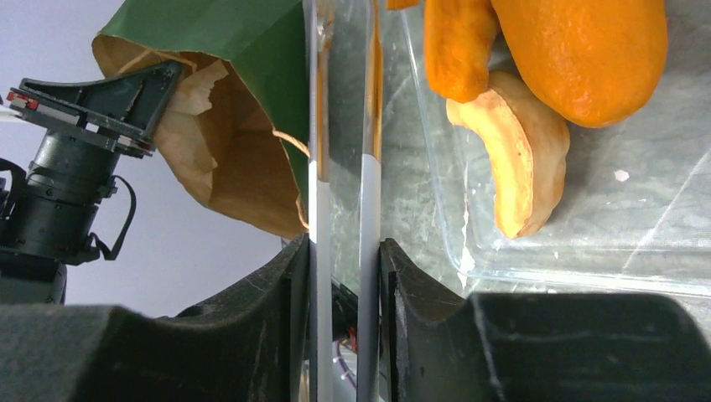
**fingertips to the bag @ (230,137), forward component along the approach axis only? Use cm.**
Looks like 25.7 cm.

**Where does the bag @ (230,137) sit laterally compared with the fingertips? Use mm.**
Looks like 154 mm left.

